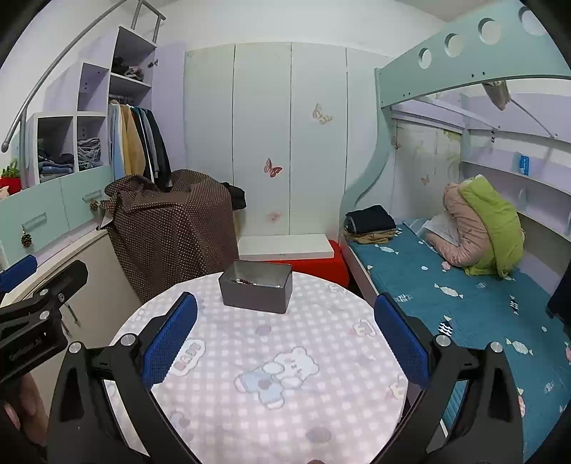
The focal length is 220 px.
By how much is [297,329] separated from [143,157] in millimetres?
1218

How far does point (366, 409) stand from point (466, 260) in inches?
44.91

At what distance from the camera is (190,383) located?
0.265 m

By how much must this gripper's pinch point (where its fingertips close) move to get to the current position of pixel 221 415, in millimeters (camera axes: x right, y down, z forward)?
(-91, 219, 90)

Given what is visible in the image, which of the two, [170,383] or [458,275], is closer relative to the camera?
[170,383]

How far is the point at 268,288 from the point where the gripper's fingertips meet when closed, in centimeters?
29.7

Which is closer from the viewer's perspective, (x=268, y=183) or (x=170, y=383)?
(x=170, y=383)

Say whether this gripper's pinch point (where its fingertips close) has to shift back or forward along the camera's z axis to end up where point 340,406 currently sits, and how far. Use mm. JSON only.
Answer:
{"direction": "forward", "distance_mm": 104}

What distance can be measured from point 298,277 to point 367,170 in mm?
1189

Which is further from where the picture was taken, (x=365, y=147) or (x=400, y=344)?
(x=365, y=147)

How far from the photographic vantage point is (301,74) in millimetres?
1216

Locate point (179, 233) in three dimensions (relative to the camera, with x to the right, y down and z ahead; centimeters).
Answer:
(-40.9, 0.4, 78.9)

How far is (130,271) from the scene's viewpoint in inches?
35.06

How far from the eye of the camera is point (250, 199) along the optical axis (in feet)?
5.043

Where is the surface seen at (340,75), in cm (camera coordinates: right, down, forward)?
(38.3, -109.4, 121.4)

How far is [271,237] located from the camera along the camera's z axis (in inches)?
62.63

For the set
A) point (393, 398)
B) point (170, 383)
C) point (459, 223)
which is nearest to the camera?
point (393, 398)

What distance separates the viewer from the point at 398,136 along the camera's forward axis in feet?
4.473

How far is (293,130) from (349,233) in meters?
0.784

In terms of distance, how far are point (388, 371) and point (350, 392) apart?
0.248ft

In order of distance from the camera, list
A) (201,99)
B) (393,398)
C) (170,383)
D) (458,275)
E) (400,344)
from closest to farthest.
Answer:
(400,344)
(393,398)
(170,383)
(458,275)
(201,99)

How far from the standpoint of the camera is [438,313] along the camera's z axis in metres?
0.713

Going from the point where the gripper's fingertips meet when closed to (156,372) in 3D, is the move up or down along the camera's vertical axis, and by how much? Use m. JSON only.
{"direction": "down", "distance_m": 0.017}

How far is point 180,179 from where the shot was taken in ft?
4.122

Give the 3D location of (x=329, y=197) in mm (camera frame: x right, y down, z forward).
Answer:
(315, -248, 1545)

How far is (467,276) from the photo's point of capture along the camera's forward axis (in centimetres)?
90.4

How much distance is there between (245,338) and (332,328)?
0.545 ft
